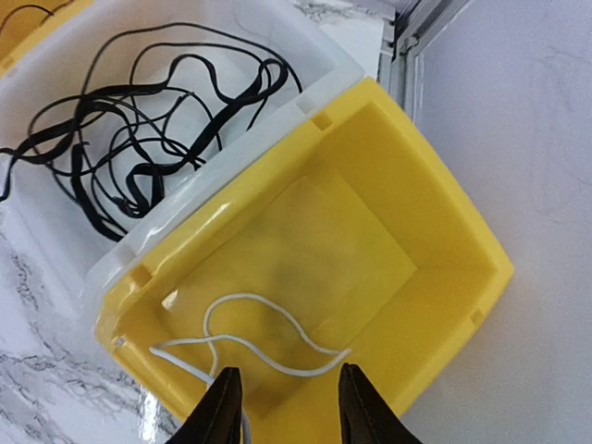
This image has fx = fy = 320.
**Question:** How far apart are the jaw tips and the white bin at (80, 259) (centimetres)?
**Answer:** 11.8 cm

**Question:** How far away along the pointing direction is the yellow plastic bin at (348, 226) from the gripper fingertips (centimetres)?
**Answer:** 11.4 cm

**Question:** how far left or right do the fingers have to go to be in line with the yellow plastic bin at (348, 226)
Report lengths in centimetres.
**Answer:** 3.7 cm to the right

